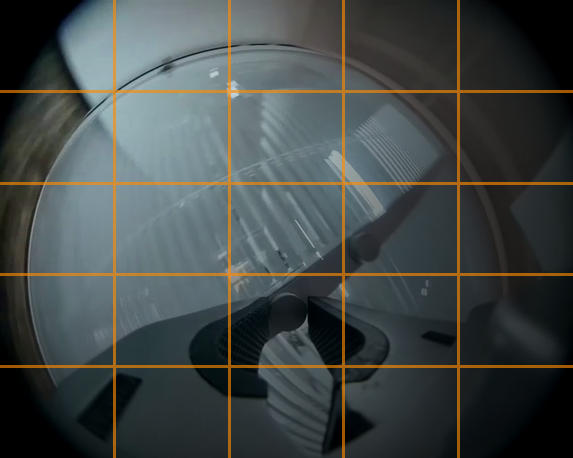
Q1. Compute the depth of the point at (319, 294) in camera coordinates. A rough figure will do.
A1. Looks like 0.11 m.

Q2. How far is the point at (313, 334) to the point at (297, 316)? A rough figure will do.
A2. Somewhere around 0.02 m.

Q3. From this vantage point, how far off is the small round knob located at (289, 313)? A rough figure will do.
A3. Somewhere near 0.10 m.

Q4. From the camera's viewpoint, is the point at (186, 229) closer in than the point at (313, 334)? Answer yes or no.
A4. no

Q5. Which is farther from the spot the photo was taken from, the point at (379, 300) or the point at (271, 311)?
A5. the point at (379, 300)

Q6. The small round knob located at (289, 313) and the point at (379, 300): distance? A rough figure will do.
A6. It's about 0.14 m.

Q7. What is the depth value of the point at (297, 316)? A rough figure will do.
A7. Estimated at 0.10 m.

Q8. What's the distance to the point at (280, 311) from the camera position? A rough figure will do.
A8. Roughly 0.10 m.

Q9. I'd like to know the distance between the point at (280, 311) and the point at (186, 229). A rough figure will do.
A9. Best guess: 0.13 m.

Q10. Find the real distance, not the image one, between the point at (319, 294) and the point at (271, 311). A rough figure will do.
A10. It comes to 0.04 m.

